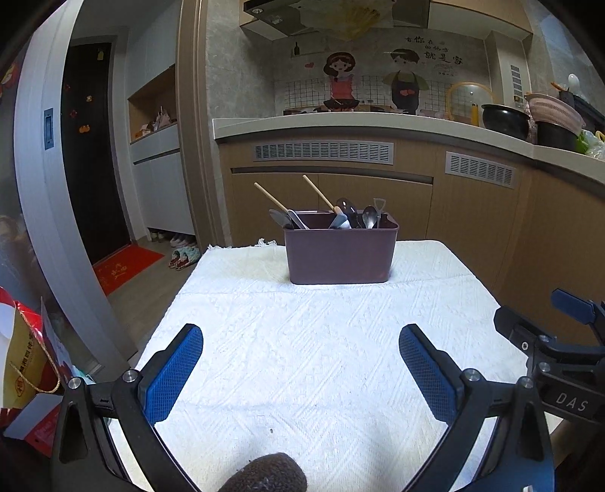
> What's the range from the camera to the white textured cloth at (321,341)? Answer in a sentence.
In this image, the depth of the white textured cloth at (321,341) is roughly 297 millimeters.
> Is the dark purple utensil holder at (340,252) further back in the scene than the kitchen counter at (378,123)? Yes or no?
No.
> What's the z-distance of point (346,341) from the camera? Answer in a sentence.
The z-distance from the camera to point (346,341) is 293 millimeters.
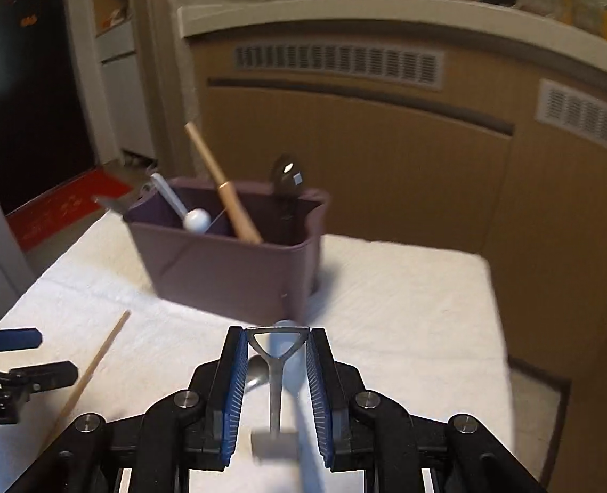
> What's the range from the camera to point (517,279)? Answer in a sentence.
In this image, the depth of point (517,279) is roughly 634 millimeters.
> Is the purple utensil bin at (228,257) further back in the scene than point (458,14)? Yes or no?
No.
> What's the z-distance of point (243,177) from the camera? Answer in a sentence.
The z-distance from the camera to point (243,177) is 1073 millimeters.
